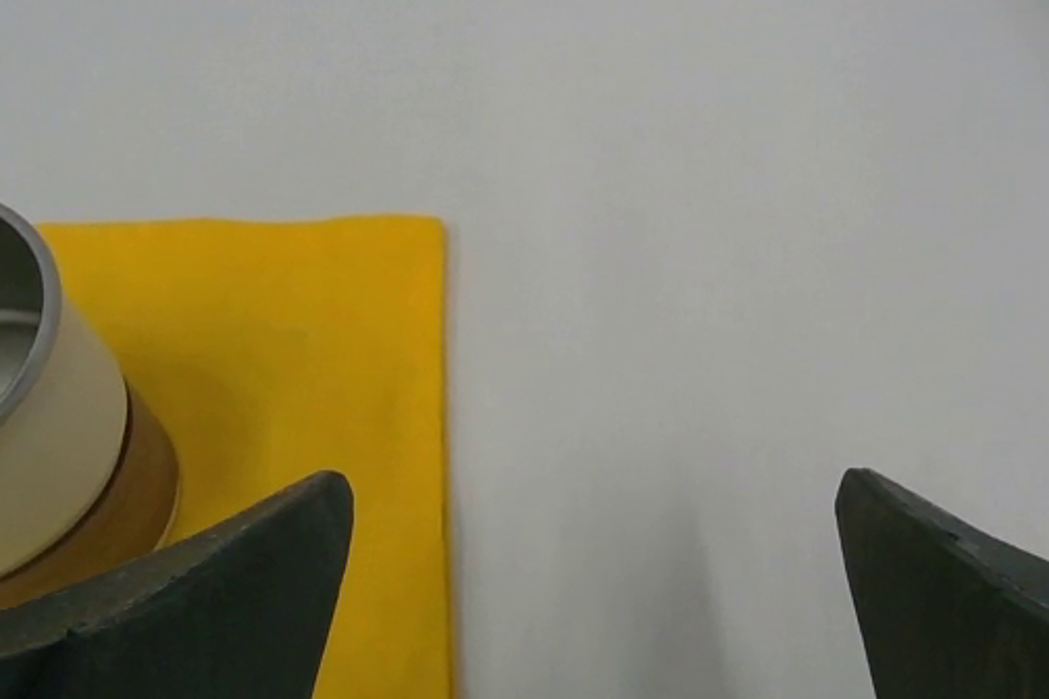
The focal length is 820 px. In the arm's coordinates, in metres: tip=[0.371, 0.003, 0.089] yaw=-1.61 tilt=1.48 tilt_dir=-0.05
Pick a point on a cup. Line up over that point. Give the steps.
Cup: pixel (13, 437)
Going straight down, the gripper lands at: (579, 621)
Offset right in the picture ≈ -0.106 m
Offset up in the picture ≈ 0.007 m
Picture right, in the arm's axes = (cos(yaw), sin(yaw)) = (cos(-1.61), sin(-1.61)) = (-0.039, -0.999)
Picture up, in the arm's axes = (-sin(yaw), cos(yaw)) = (0.999, -0.039)
Move = offset right × picture right + offset up × picture up = -0.106 × (-0.039, -0.999) + 0.007 × (0.999, -0.039) = (0.011, 0.106) m
Goal = tip + move = (0.371, 0.003) + (0.011, 0.106) = (0.382, 0.109) m
Length of the move = √(0.011² + 0.106²) = 0.107 m
Lined up before moving (within 0.02 m)? 0.107 ≥ 0.02, so no
